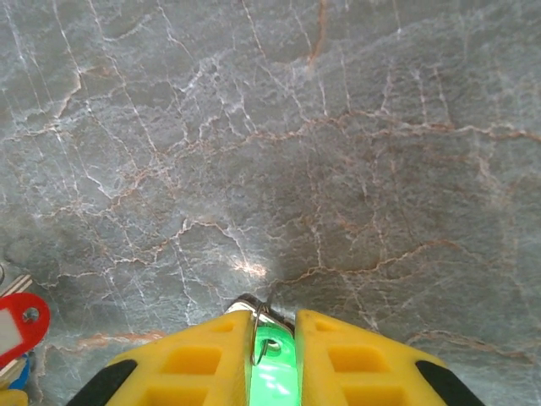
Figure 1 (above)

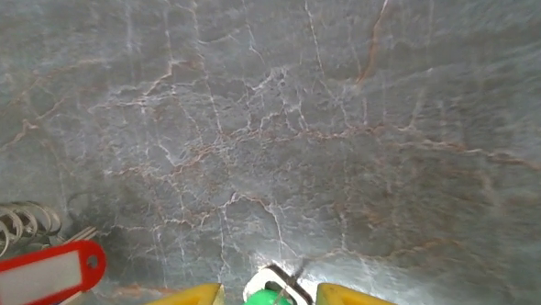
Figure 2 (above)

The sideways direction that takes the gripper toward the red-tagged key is left.
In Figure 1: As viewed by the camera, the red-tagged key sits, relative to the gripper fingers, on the left.
